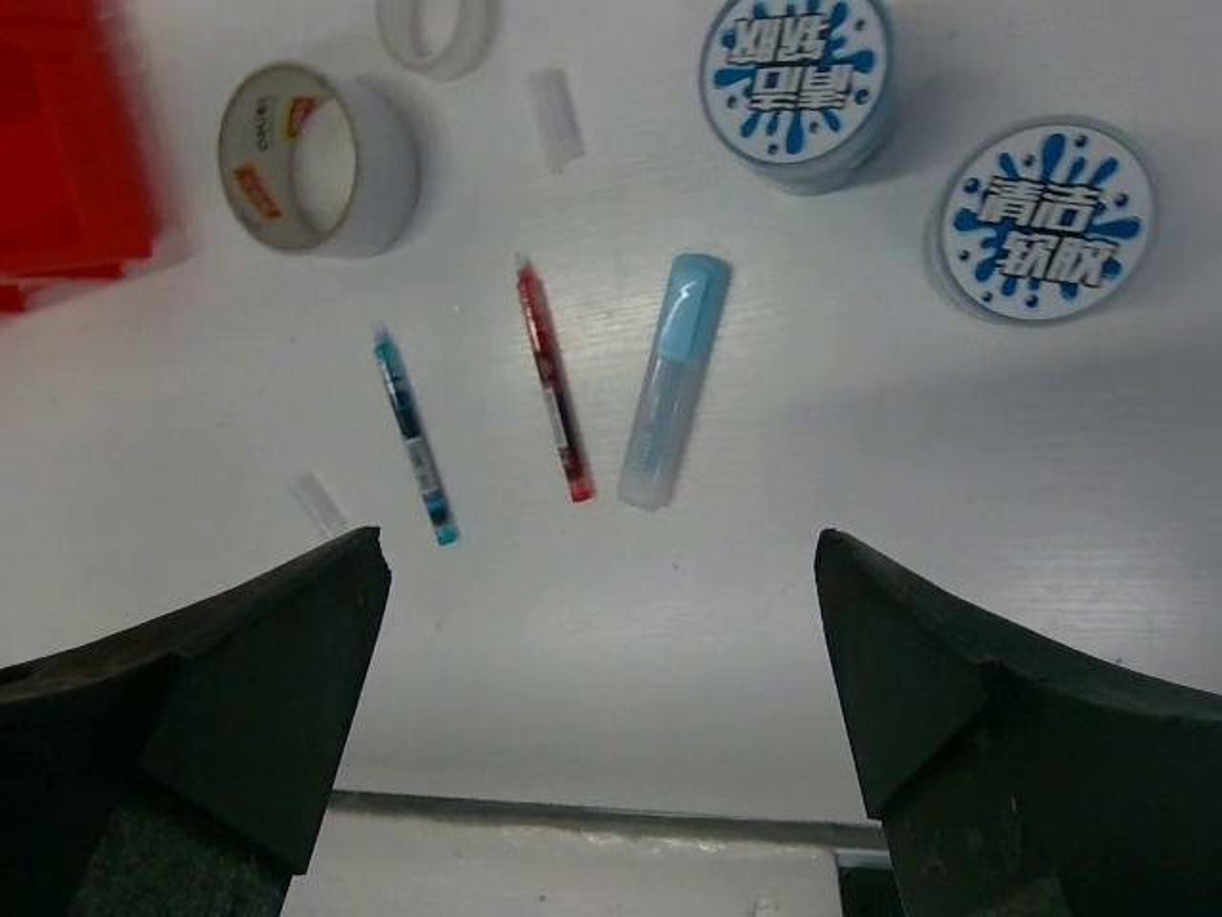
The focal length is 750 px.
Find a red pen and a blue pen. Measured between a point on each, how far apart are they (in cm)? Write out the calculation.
Red pen: at (537, 314), depth ≈ 36.2 cm
Blue pen: at (388, 354), depth ≈ 39.5 cm
Offset in the image plane ≈ 8.4 cm
Depth offset = 39.5 − 36.2 = 3.3 cm
Total distance = √(offset in the image plane² + depth offset²) = √(8.4² + 3.3²) = 9.0 cm
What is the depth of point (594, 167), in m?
0.34
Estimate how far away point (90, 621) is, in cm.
51.9
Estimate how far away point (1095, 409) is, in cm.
29.5
